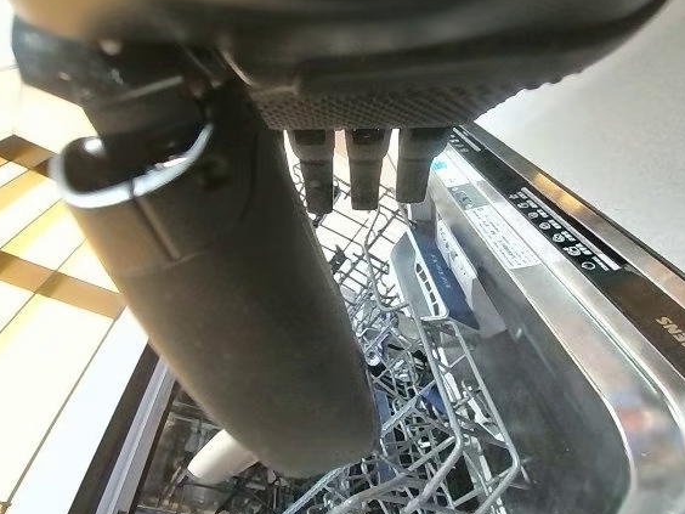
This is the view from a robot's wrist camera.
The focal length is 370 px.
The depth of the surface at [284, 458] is 8 centimeters.
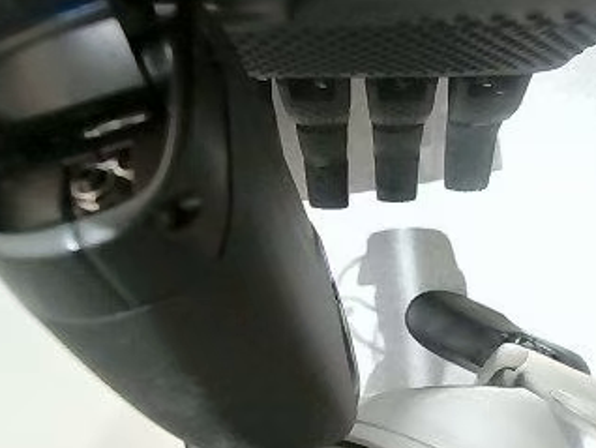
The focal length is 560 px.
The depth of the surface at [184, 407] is 7 centimeters.
